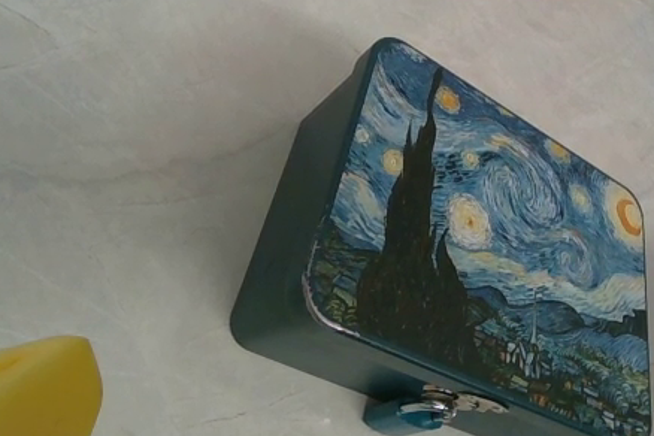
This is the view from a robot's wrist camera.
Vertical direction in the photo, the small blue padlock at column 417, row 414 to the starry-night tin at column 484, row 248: up.
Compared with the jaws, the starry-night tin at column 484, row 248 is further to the right in the image.
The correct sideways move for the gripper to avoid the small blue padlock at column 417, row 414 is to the left.
